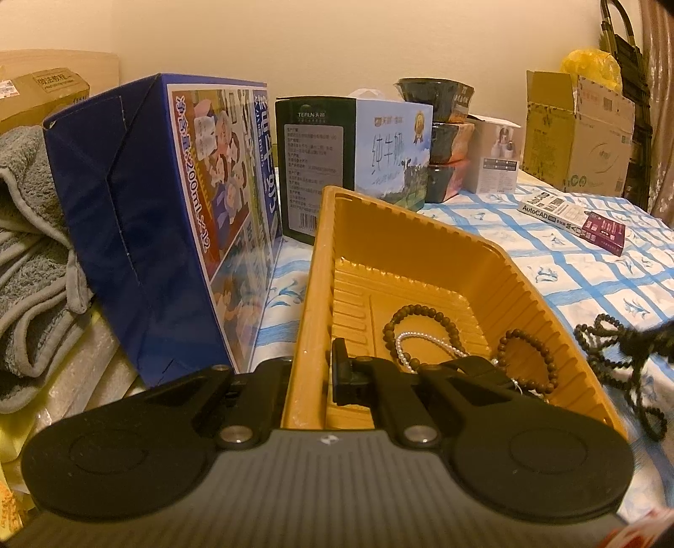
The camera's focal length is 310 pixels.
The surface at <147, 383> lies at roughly 22 cm from the camera.
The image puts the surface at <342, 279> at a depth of 29 cm.
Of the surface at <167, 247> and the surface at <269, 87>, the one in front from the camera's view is the surface at <167, 247>.
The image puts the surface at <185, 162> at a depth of 14 cm.
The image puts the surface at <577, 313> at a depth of 29 cm.
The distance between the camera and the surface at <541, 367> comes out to 20 cm.
